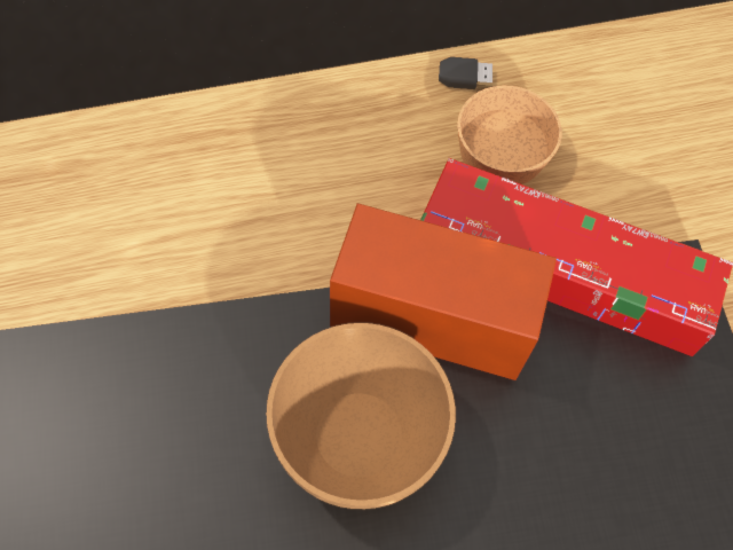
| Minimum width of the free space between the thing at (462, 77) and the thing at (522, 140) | 1.6 cm |
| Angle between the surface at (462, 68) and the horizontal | 0° |
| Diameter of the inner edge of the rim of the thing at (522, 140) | 5.4 cm |
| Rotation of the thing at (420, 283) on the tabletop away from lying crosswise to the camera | 17° |
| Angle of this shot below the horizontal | 64° |
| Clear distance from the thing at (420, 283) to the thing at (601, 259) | 0.6 cm |
